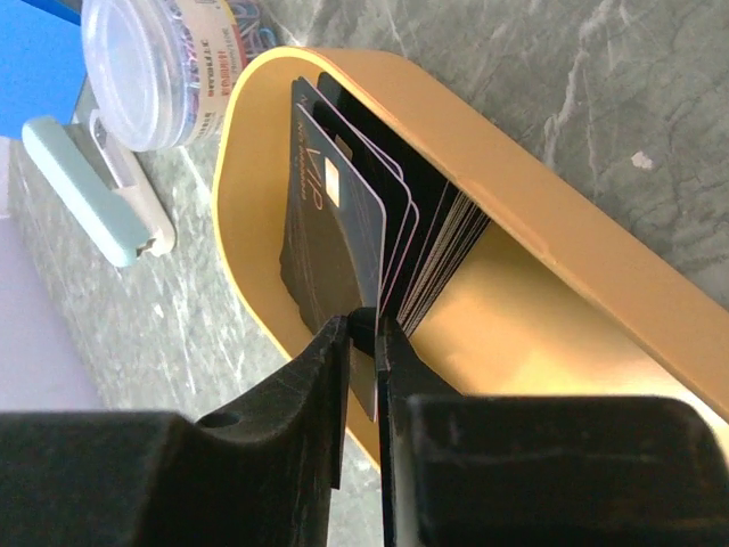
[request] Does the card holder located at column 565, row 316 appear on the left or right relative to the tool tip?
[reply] right
